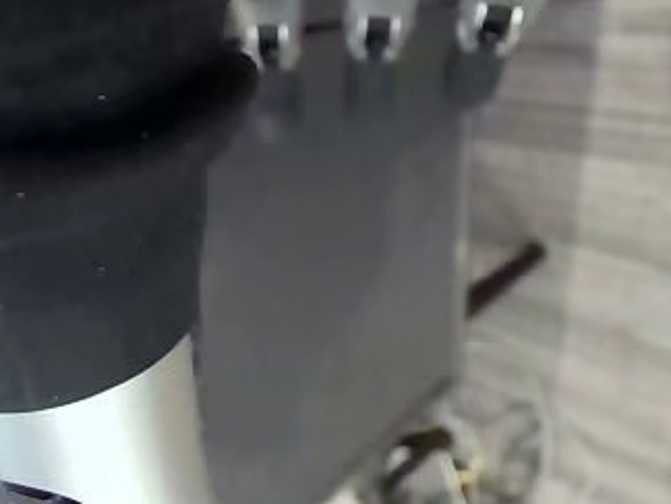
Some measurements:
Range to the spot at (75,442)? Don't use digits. Sixty-eight millimetres
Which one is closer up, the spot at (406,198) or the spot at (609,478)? The spot at (406,198)
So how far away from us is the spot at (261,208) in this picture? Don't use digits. Four hundred one millimetres
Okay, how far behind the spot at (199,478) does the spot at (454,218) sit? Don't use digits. Five hundred five millimetres
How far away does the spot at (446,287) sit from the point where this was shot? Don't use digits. Six hundred thirteen millimetres
